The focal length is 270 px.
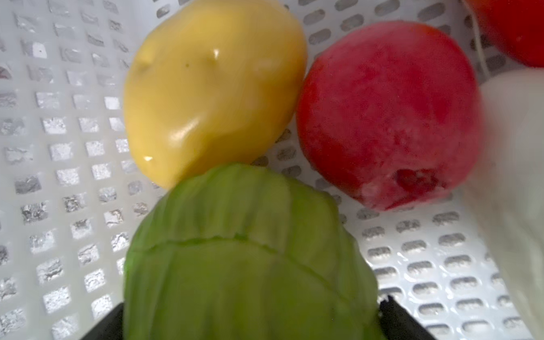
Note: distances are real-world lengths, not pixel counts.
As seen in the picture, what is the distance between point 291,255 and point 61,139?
10.5 cm

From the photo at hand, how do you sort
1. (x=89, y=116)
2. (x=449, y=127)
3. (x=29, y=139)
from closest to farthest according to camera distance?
1. (x=449, y=127)
2. (x=29, y=139)
3. (x=89, y=116)

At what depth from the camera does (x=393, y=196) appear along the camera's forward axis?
0.09m

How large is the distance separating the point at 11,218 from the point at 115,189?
0.04 meters

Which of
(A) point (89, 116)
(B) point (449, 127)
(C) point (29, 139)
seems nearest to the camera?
(B) point (449, 127)

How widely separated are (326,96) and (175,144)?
5.6 centimetres

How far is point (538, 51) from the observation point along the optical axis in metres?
0.09

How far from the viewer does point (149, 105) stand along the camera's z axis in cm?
10.1

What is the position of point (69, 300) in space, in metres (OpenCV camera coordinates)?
(-0.078, 0.047, 0.100)

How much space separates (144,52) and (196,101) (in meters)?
0.03

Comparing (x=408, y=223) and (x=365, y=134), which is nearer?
(x=365, y=134)

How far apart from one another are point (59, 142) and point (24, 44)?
0.04 meters

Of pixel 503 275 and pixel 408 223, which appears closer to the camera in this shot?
pixel 503 275

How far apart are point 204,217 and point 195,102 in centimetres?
4.2

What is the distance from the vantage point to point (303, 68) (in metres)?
0.10

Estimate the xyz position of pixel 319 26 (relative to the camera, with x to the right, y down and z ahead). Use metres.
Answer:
(0.023, -0.067, 0.133)

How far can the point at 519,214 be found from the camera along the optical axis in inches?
3.45

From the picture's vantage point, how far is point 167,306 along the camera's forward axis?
66 millimetres

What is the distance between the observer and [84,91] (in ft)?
0.39

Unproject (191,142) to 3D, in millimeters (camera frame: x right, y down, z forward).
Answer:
(-30, -10, 98)

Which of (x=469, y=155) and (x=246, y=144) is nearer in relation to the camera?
(x=469, y=155)

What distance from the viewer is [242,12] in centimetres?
9.4

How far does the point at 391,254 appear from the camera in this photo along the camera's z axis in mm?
136
